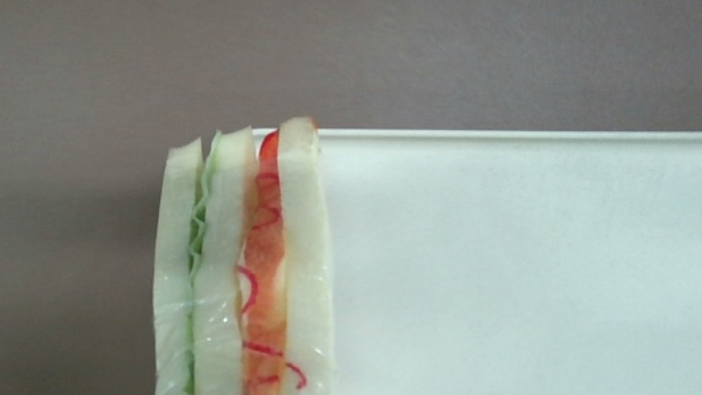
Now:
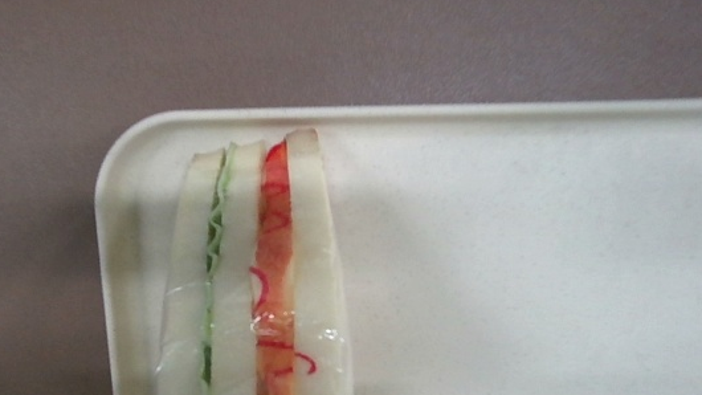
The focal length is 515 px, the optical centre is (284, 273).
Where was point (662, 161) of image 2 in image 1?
[590, 169]
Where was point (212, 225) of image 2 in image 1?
moved
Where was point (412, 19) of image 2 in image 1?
[425, 68]
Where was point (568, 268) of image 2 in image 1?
[526, 241]
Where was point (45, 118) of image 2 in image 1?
[161, 127]
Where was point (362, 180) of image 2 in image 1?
[387, 177]
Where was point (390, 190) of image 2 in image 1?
[406, 184]
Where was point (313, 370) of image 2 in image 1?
moved
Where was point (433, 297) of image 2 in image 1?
[433, 259]
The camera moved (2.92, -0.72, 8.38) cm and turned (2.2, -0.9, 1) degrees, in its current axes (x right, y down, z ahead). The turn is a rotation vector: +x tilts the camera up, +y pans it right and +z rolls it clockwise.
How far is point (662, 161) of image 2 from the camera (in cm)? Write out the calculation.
Match in image 1: (590, 169)
Lens distortion: small
Corrected for the turn = (590, 169) rotated by (-2.2, 0.9, -1) degrees = (597, 183)
Shift in x = 597 - 662 = -65 px
Pixels from centre = 597 - 284 = 313 px
Depth = (focal length · move right - pixels from centre · move ahead) / shift = (515 · 2.92 - 313 · 8.38) / (-65) = (1503.8 - 2622.94) / (-65) = -1119.14 / (-65) = 17.2 cm
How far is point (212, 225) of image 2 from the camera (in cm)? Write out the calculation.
Match in image 1: it moved, so can't triangulate
Depth ≈ 16.2 cm
